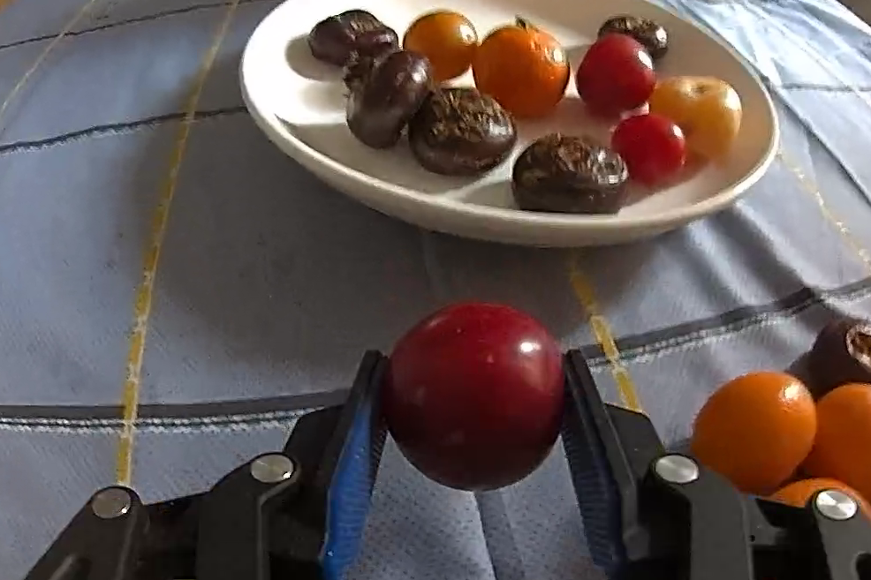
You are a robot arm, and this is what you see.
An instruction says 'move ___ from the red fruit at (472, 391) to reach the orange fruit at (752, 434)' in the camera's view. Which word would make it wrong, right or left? Left.
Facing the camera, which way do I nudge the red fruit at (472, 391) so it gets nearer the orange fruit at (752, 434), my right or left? Left.
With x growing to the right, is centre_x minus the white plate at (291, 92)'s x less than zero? No.
